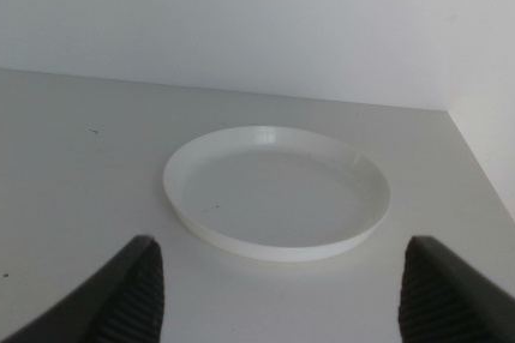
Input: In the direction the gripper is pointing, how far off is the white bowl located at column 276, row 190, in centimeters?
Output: 31.6 cm along the approach axis.
